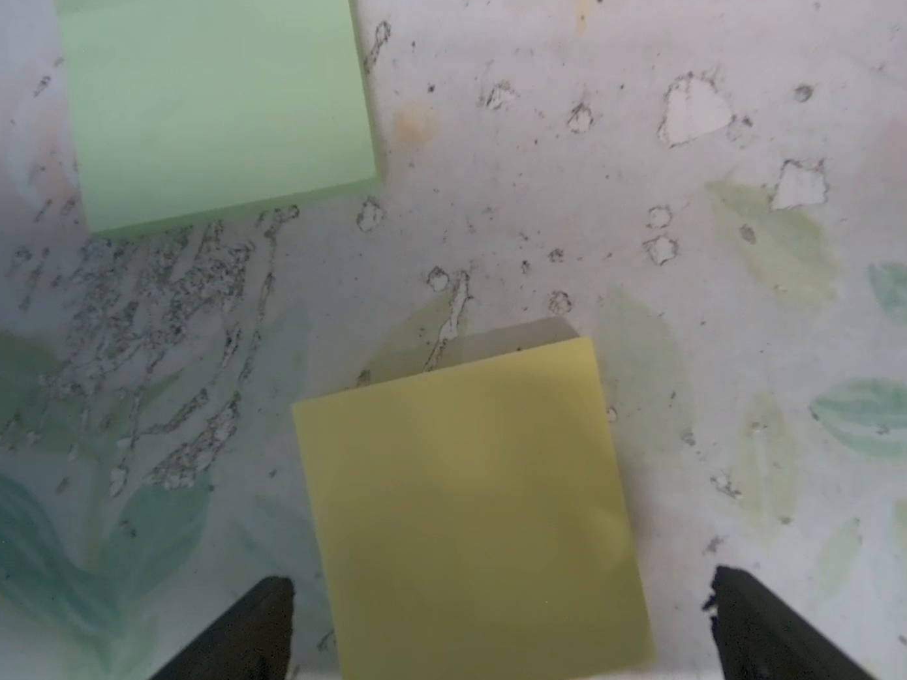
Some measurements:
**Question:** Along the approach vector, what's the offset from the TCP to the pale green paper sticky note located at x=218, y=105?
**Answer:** Around 69 mm to go.

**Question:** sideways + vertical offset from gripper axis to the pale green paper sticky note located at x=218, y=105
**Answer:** You'd move 77 mm left and 86 mm up.

